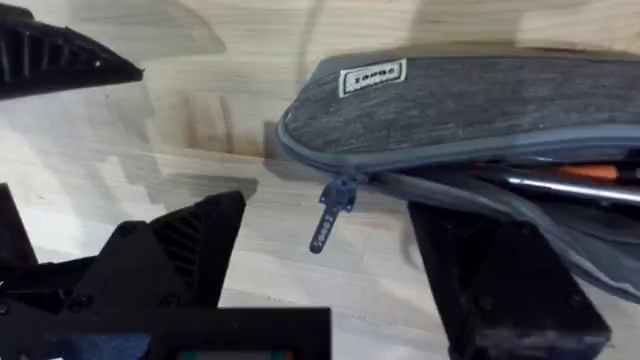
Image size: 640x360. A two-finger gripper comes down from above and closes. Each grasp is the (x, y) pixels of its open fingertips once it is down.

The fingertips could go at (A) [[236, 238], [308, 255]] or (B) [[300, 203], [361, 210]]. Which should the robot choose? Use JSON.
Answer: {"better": "B", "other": "misses"}

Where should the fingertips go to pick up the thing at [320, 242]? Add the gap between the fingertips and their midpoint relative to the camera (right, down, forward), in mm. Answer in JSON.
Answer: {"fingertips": [[307, 212], [353, 223]], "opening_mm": 29, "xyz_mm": [3, 26, 221]}

